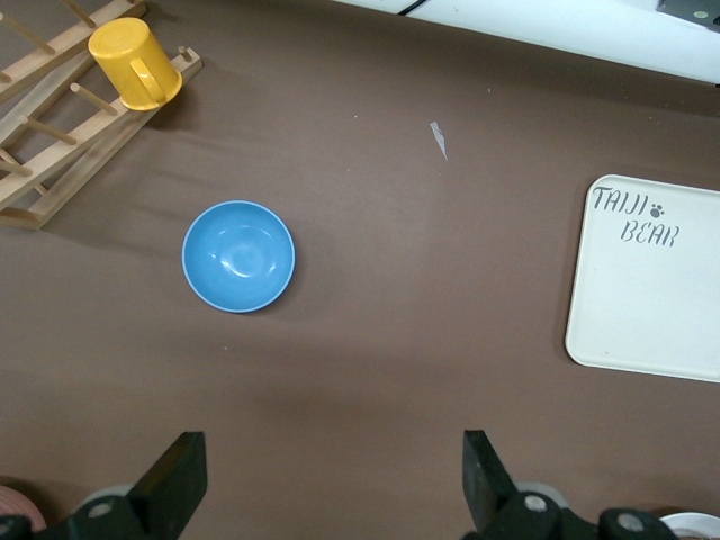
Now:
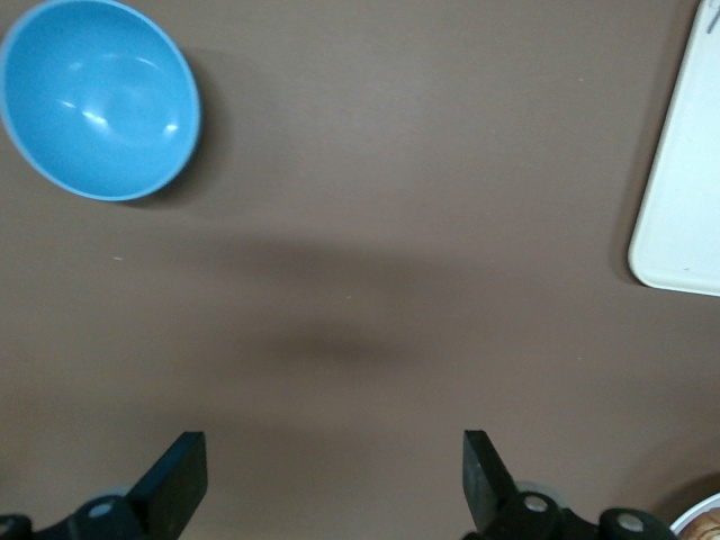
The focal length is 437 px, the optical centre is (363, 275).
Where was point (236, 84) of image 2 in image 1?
[310, 240]
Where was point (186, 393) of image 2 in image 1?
[263, 444]
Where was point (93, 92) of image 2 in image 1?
[228, 247]
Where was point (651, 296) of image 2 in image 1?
[585, 371]
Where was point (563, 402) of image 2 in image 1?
[532, 450]
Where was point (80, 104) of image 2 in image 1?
[219, 254]
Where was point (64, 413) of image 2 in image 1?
hidden
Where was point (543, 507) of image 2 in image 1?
on the gripper
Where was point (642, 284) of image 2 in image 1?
[577, 363]
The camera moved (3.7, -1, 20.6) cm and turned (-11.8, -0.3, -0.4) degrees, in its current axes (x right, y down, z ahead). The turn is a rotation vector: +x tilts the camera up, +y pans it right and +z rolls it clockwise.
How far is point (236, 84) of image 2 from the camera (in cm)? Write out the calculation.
Same point in image 1: (310, 240)
Lens distortion: small
Without the rotation = (310, 240) rotated by (11.8, 0.3, 0.4) degrees = (311, 146)
Disparity in x = 311 - 236 = 75 px
Pixels from centre = 311 - 363 = -52 px
Depth = (focal length * move right - pixels from centre * move ahead) / disparity = (437 * 3.7 - (-52) * 20.6) / 75 = (1616.9 - (-1071.2)) / 75 = 2688.1 / 75 = 35.8 cm
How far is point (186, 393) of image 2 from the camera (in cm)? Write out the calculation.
Same point in image 1: (263, 444)
Lens distortion: small
Without the rotation = (263, 444) rotated by (11.8, 0.3, 0.4) degrees = (270, 346)
Disparity in x = 270 - 186 = 84 px
Pixels from centre = 270 - 363 = -93 px
Depth = (focal length * move right - pixels from centre * move ahead) / disparity = (437 * 3.7 - (-93) * 20.6) / 84 = (1616.9 - (-1915.8)) / 84 = 3532.7 / 84 = 42.1 cm
